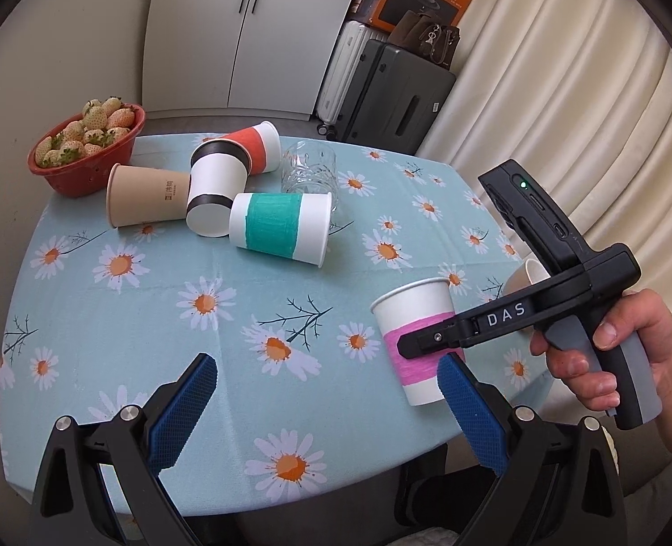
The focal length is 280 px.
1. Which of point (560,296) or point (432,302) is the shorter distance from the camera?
point (560,296)
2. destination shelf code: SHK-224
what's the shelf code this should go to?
it should go to shelf SHK-224.
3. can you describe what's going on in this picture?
a hand-held gripper is holding a cup over a table with a daisy-patterned cloth, with more cups and a bowl of pale berries further back.
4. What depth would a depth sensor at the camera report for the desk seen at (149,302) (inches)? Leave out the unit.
8.1
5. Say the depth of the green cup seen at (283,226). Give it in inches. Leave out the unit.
9.4
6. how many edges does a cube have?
twelve edges
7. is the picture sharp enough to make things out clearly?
yes, mostly sharp
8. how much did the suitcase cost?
can't tell from a photo
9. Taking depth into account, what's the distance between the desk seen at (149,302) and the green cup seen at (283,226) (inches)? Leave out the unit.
5.6
